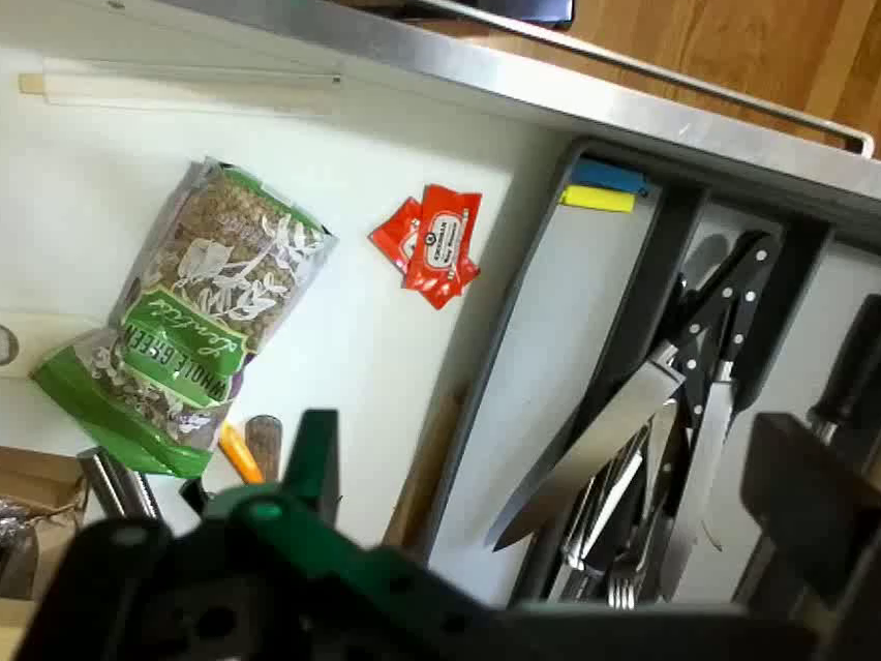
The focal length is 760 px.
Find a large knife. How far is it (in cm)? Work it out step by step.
Position in the image: (548, 490)
Opposite edges: (496, 548), (776, 239)
Apparent size = √((776 - 496)² + (548 - 239)²) = 417 px
True size ≈ 32.7 cm
Depth = focal length × true size / apparent size = 760 × 32.7 / 417 = 59.6 cm
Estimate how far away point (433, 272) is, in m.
0.560
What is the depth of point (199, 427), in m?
0.524
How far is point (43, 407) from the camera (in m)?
0.553
